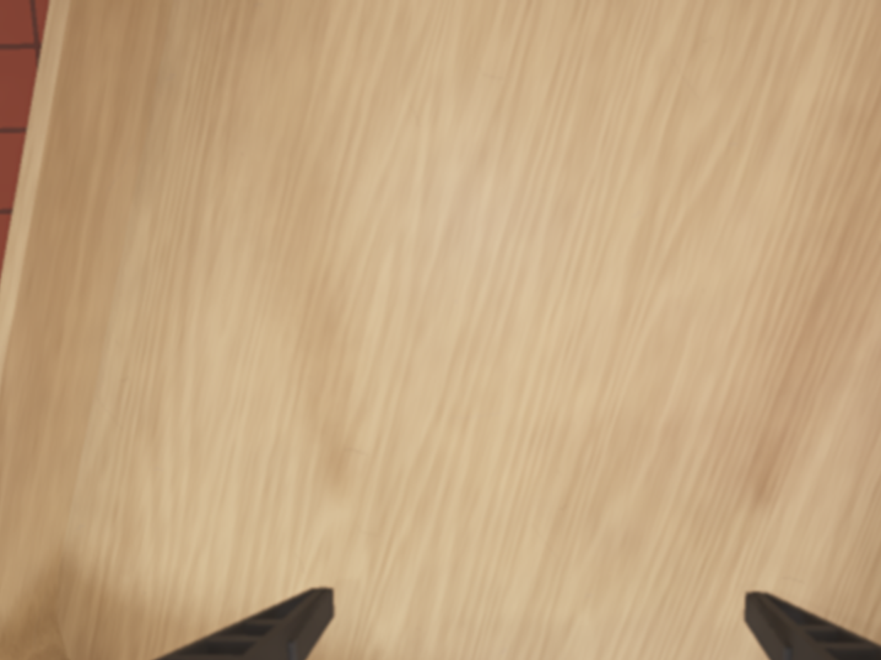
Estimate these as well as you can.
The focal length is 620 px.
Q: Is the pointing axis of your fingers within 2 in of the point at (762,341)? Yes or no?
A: No.
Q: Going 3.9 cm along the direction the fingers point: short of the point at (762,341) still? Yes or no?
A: No.
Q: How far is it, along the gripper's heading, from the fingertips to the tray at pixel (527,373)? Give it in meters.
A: 0.016 m.
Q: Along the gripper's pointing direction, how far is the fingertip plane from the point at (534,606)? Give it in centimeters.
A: 1.4 cm.
